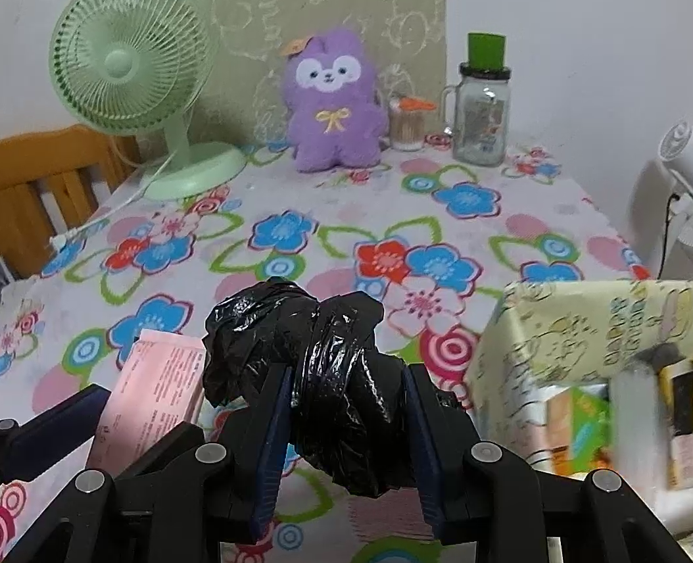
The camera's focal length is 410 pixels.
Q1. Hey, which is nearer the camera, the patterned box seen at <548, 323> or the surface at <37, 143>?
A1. the patterned box seen at <548, 323>

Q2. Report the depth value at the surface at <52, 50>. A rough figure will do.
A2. 34 centimetres

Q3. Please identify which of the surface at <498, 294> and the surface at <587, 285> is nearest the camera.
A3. the surface at <587, 285>

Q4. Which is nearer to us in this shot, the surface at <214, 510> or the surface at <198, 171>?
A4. the surface at <214, 510>

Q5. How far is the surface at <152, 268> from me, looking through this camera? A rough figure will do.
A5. 41 centimetres

